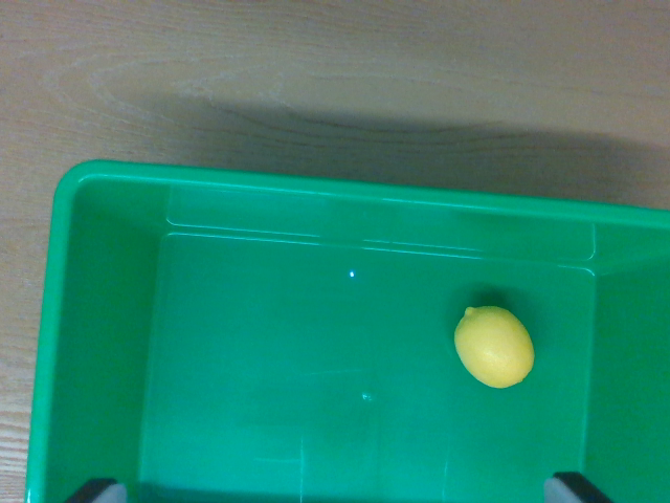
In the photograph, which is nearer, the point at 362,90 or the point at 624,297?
the point at 624,297

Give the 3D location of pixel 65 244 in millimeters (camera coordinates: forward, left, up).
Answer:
(373, 159, 8)

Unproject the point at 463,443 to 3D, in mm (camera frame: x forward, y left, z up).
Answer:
(501, -96, -144)

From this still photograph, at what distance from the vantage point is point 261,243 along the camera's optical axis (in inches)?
19.75

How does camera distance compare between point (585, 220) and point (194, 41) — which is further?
point (194, 41)

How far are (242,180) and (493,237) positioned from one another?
0.614 feet

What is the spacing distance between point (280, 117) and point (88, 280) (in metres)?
0.199

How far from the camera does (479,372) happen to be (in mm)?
464

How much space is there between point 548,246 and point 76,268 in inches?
12.60

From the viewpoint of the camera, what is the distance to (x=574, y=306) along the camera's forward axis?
50.9cm

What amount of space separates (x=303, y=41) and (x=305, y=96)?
44 millimetres

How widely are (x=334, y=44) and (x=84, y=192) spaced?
0.775ft

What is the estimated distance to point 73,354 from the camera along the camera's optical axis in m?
0.389

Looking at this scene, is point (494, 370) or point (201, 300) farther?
point (201, 300)

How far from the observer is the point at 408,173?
1.679 ft

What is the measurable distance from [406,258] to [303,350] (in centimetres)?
10.9

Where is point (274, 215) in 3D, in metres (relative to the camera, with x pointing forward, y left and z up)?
(0.443, 0.045, 0.030)

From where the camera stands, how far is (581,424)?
50.5 centimetres

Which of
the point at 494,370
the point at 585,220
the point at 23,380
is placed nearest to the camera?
the point at 585,220

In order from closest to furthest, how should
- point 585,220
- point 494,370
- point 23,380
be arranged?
point 585,220
point 494,370
point 23,380

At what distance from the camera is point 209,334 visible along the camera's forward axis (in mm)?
498

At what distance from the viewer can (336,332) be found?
1.648 ft

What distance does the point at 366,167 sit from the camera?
1.675ft
